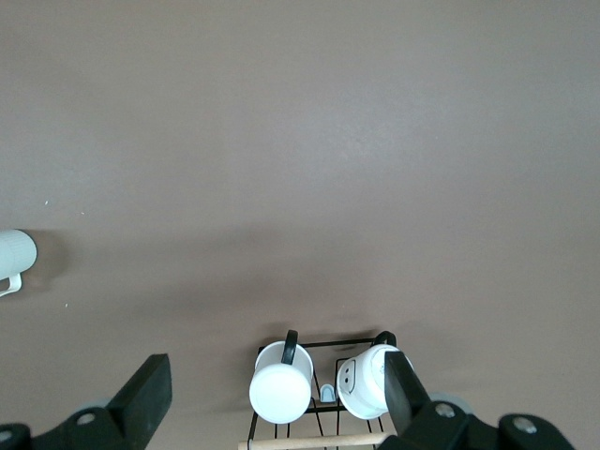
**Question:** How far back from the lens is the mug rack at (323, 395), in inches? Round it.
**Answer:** Around 21 in

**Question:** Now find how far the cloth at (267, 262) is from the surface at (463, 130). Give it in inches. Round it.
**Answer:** The camera can't see the cloth from here.

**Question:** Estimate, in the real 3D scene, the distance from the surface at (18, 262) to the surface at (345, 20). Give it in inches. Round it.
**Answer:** Around 26 in

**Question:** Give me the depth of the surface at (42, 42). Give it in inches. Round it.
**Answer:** Around 23 in

